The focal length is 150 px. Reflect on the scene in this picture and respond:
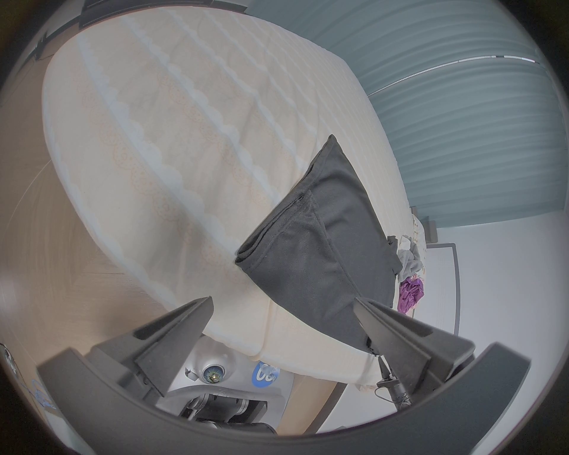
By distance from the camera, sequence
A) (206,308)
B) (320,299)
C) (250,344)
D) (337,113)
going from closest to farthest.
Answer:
(206,308), (250,344), (320,299), (337,113)

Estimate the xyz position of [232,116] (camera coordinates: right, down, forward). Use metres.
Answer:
(-0.058, -0.124, 0.146)

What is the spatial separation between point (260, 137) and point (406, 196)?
1473mm

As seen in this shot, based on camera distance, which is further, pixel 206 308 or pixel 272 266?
pixel 272 266

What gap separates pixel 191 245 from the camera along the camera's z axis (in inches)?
4.56

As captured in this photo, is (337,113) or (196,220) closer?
(196,220)

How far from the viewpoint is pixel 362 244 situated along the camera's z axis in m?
0.321

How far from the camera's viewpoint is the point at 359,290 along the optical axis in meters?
0.292

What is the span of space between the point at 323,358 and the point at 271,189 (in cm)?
29.1

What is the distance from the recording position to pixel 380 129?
0.830 metres

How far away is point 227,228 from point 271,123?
155 millimetres

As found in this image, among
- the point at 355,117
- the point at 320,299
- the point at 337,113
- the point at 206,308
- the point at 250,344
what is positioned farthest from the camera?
the point at 355,117

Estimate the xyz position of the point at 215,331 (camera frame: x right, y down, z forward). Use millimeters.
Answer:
(-64, 99, 121)

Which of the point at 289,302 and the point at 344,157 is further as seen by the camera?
the point at 344,157

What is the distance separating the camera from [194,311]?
0.232ft

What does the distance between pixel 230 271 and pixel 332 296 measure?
166 millimetres

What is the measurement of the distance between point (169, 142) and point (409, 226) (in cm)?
137.6

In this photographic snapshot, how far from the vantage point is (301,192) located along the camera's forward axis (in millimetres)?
201

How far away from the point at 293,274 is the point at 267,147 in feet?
0.518

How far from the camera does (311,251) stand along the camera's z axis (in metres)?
0.199

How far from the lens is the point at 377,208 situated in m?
0.435

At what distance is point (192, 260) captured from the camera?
0.378ft

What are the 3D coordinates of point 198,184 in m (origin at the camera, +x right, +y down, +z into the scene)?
(-0.074, -0.038, 0.122)
